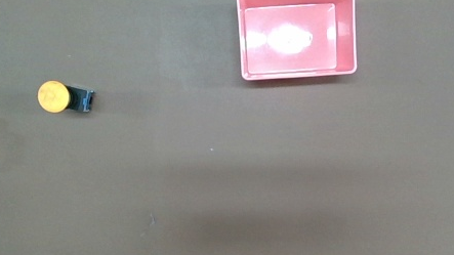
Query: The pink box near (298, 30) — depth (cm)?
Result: about 55.1 centimeters
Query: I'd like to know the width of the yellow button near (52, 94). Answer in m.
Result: about 0.039 meters
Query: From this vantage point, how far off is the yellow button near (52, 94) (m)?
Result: about 0.485 meters
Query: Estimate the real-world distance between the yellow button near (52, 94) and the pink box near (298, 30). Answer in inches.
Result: about 13.1 inches
